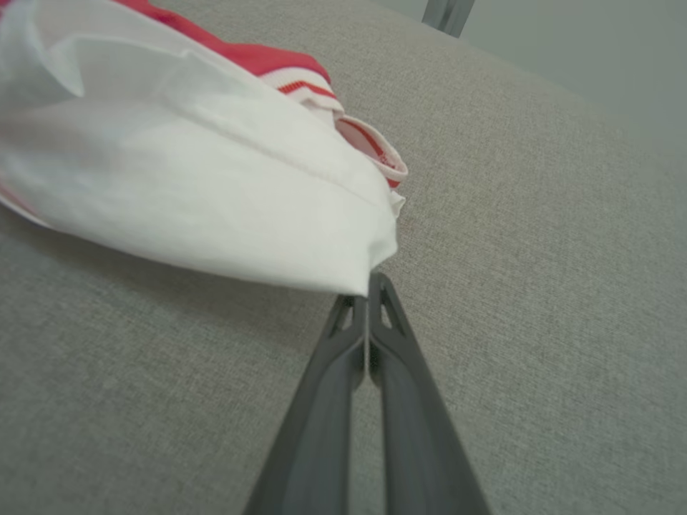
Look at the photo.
1. What distance is there between the point at (x=504, y=236) and the point at (x=608, y=259), in mm? Number only.
66
2. What's the camera's distance to the point at (x=504, y=236), in mm? Number only.
187
3. If I drew a straight line from the point at (x=635, y=399) to the point at (x=600, y=98), how long would it be, in mm? Number only.
662
4. Give the depth of the point at (x=293, y=21) relative to the camera. Give it in mm. Number only.
263
5. Find how much deeper the point at (x=380, y=54) is than the point at (x=526, y=331) in this image. Give it in mm. Number only.
105
6. how far between the point at (x=380, y=54) and the point at (x=526, y=331)
Give it in mm. Number only.
222
